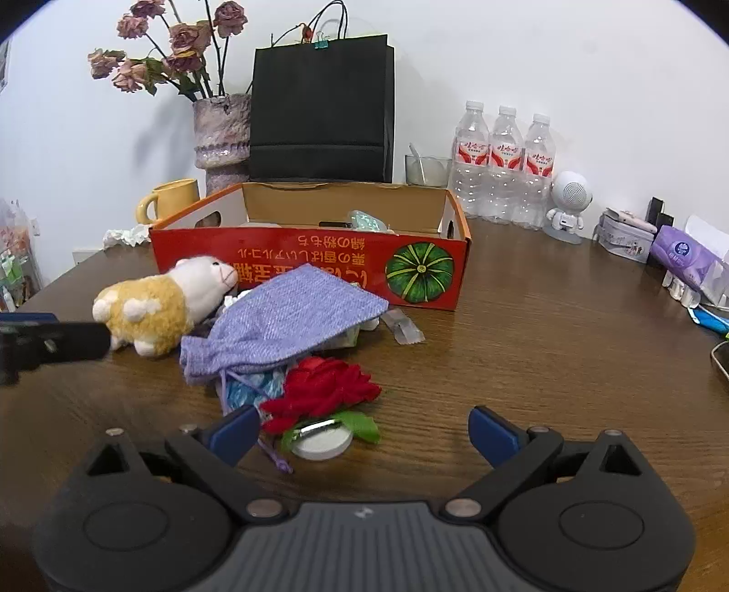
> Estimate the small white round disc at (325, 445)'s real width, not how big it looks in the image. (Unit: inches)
Approximately 0.6 in.
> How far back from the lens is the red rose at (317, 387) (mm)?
The camera is 165 mm from the red rose at (317, 387).
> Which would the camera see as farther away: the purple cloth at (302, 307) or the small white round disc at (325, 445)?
Looks like the purple cloth.
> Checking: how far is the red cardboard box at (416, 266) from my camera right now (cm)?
The camera is 28.7 cm from the red cardboard box at (416, 266).
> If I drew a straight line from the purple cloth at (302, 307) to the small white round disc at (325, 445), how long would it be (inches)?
Around 3.9 in.
